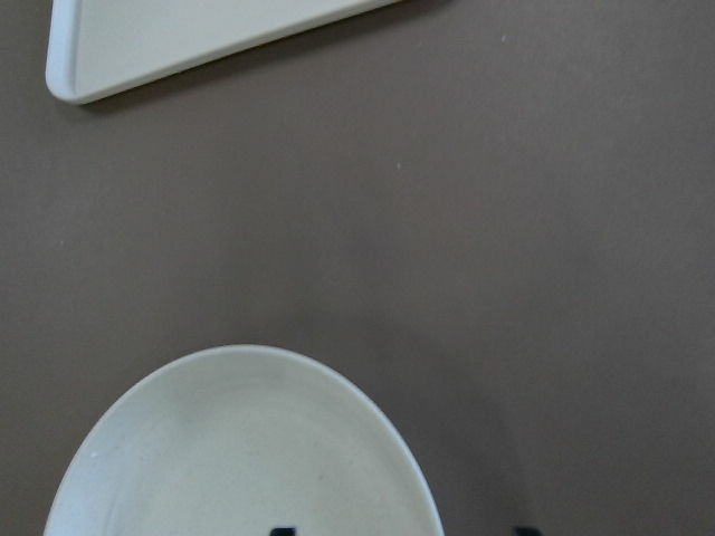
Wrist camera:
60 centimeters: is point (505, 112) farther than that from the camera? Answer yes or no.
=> no
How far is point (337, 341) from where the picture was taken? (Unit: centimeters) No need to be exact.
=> Somewhere near 26 centimeters.
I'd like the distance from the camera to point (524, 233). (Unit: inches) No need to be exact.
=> 10 inches, roughly.
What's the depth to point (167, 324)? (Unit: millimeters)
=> That's 291 millimeters.
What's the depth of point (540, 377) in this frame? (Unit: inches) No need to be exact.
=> I'd estimate 9 inches.
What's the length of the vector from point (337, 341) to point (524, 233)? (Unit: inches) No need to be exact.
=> ~4 inches
